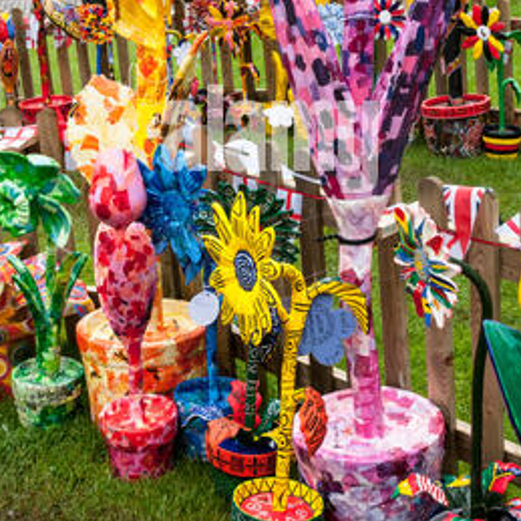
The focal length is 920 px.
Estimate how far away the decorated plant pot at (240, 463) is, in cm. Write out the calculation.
Edges: (227, 418), (227, 499)
True span ≈ 24.1 cm
Apparent span = 499 − 418 = 81 px
Depth = focal length × true span ÷ apparent span = 920 × 24.1 ÷ 81 = 273.7 cm
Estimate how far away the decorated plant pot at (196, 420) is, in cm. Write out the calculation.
Edges: (203, 376), (203, 461)
True span ≈ 28.3 cm
Apparent span = 461 − 376 = 85 px
Depth = focal length × true span ÷ apparent span = 920 × 28.3 ÷ 85 = 306.3 cm
